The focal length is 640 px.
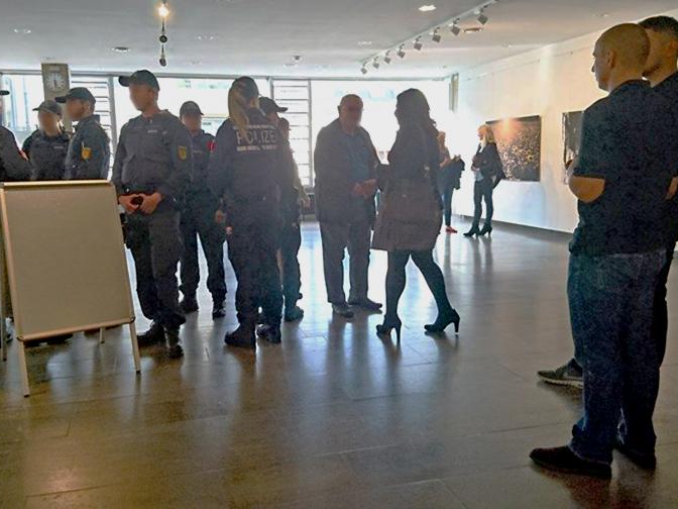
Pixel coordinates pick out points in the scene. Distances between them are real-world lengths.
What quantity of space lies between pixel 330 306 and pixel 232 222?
1467 millimetres

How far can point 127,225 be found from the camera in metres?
4.04

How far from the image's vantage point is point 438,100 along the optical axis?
14342 millimetres

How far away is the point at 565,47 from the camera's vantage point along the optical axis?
950cm

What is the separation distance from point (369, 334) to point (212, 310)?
1402mm

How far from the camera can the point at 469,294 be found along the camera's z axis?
5.65 m

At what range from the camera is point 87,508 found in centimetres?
224

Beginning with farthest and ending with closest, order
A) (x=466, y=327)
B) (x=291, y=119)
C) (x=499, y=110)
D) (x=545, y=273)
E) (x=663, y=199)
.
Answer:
(x=291, y=119) → (x=499, y=110) → (x=545, y=273) → (x=466, y=327) → (x=663, y=199)

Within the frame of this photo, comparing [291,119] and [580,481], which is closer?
[580,481]

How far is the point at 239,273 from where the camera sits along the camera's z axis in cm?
407

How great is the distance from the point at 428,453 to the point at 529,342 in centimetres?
178

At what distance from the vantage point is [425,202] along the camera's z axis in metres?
4.06

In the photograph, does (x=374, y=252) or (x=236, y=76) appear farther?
(x=236, y=76)

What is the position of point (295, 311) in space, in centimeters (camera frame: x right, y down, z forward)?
(-33, 43, 484)

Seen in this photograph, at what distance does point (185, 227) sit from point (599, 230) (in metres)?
3.34

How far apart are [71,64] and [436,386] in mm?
10597

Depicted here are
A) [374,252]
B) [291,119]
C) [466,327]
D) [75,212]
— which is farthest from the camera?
[291,119]

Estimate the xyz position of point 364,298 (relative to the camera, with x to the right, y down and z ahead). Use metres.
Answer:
(0.21, 0.35, 5.14)

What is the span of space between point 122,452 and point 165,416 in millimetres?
377

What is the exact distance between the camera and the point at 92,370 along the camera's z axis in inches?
146

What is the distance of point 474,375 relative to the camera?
3539 mm

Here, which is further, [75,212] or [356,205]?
[356,205]

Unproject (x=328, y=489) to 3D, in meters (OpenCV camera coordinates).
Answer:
(-0.04, 0.86, 2.36)
